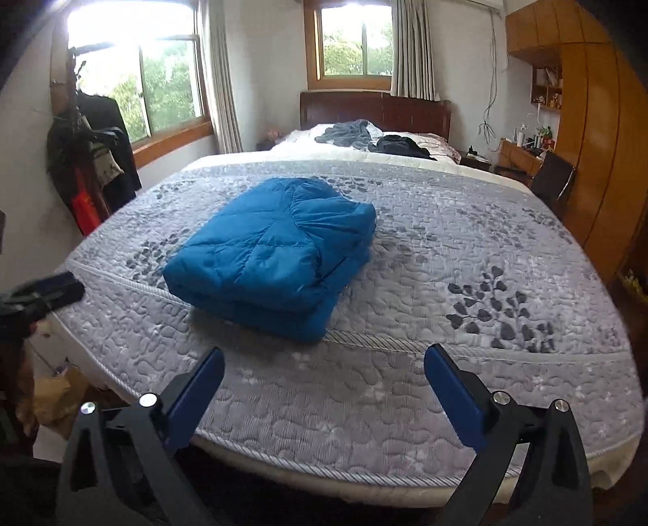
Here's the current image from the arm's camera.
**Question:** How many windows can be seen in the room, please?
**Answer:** Two windows

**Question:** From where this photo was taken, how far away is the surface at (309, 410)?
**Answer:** About 215 millimetres.

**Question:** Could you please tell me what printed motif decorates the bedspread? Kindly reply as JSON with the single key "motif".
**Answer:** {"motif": "leafy sprigs"}

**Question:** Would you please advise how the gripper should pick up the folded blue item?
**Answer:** Grasp a thick folded edge gently and lift slowly, supporting it from below if possible so it doesn't unfold.

